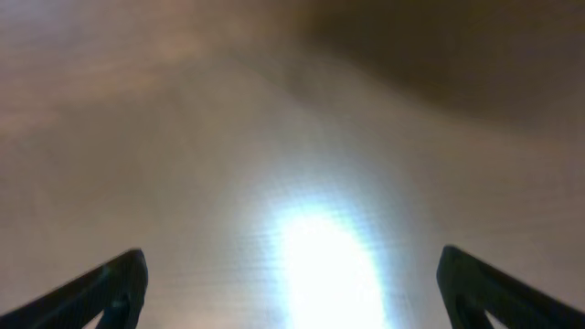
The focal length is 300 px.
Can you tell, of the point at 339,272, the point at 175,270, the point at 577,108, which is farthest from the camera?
the point at 175,270

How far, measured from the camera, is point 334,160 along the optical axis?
0.582 ft

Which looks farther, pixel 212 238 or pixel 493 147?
pixel 212 238

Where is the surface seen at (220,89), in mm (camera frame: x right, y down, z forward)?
(-43, -46, 183)

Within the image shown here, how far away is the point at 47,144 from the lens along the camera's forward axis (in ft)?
0.734

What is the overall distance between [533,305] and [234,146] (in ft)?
0.525

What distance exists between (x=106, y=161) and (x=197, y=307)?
0.129 metres

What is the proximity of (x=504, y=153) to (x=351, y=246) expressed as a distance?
0.100m

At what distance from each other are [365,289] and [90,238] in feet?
0.703

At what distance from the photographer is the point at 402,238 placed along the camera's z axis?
0.586 ft

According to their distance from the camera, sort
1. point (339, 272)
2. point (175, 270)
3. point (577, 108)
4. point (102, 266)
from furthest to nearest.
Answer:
1. point (175, 270)
2. point (339, 272)
3. point (577, 108)
4. point (102, 266)

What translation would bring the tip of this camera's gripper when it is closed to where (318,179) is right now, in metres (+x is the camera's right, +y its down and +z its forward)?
(0.018, -0.025, 0.087)

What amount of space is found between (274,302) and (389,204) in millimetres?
107

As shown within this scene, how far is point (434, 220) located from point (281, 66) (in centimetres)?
12.6

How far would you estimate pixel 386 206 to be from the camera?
17.7 centimetres

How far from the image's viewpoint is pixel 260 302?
0.696ft

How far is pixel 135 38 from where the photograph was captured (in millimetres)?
188

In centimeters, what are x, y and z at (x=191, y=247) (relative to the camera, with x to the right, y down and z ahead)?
(-7.1, 6.1, 21.5)

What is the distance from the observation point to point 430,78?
6.15 inches

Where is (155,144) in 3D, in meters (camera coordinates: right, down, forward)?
(-0.092, -0.013, 0.202)

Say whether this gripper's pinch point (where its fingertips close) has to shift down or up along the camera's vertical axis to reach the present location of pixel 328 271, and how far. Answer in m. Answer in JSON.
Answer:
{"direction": "down", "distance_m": 0.037}

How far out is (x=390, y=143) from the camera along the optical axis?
0.168 metres

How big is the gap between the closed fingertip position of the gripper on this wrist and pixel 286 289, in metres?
0.122

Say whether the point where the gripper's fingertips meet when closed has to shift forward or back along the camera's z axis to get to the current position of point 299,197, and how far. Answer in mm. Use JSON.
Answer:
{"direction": "forward", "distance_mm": 93}

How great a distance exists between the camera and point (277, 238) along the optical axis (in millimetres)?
198

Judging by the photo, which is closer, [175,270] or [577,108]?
[577,108]

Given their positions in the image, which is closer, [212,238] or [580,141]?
[580,141]
